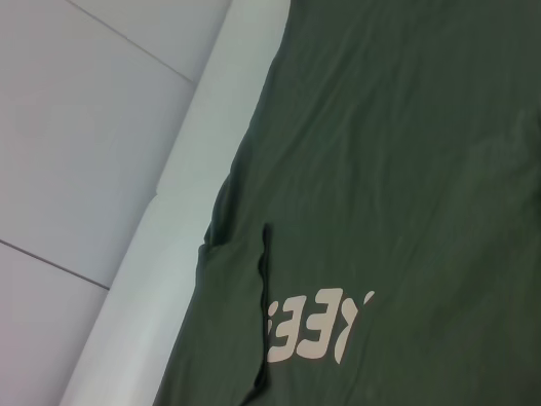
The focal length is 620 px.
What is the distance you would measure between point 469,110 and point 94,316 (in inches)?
28.03

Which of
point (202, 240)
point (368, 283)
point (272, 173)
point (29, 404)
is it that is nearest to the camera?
point (368, 283)

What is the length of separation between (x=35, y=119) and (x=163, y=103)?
0.691 feet

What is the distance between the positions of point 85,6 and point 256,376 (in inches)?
30.31

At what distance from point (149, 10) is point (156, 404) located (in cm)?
73.3

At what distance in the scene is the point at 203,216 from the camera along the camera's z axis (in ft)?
2.511

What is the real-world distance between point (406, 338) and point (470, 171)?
0.109m

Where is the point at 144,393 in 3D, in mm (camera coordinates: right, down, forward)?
(-132, 200, 658)

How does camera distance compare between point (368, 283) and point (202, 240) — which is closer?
point (368, 283)

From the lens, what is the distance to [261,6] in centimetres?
99.4

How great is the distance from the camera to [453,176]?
394 millimetres

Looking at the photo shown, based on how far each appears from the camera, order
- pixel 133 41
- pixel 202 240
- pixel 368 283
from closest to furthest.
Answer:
1. pixel 368 283
2. pixel 202 240
3. pixel 133 41

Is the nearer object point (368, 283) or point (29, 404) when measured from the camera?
point (368, 283)

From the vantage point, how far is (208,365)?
547 millimetres

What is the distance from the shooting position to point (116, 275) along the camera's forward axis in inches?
37.96

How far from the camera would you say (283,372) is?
446mm

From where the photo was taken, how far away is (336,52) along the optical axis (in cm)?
64.8

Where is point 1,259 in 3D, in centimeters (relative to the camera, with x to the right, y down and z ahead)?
(-38.0, 8.0, 90.4)

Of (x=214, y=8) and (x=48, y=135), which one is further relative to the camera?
(x=214, y=8)

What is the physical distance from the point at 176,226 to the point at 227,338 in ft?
1.033

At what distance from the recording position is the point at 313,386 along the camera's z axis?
0.409m

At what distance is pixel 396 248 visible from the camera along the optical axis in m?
0.408

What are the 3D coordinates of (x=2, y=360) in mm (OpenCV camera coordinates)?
(-371, 219, 884)
